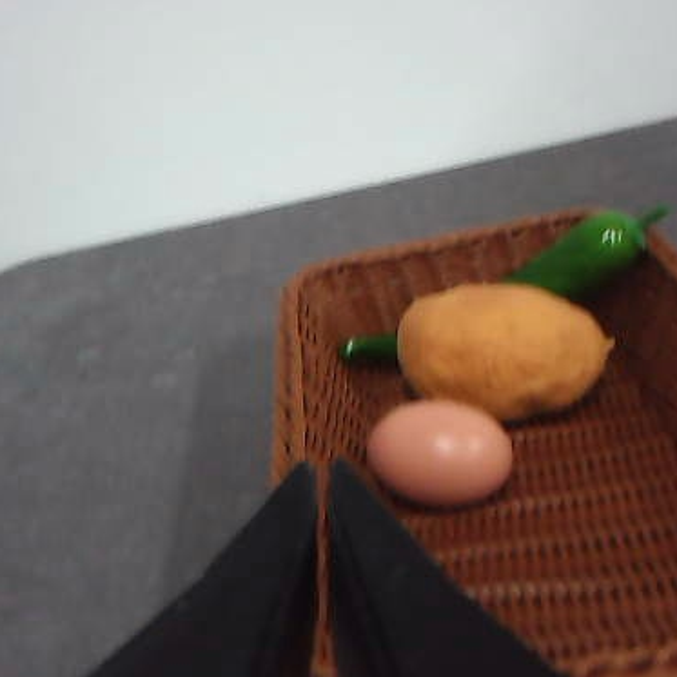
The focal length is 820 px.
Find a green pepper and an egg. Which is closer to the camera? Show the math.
Green pepper: pixel (605, 242), depth ≈ 40.1 cm
Egg: pixel (443, 454), depth ≈ 32.7 cm
Depths: 32.7 < 40.1
Closer to the camera: egg
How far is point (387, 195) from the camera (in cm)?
73.2
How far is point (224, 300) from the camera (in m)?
0.605
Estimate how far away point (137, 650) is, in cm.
7.6
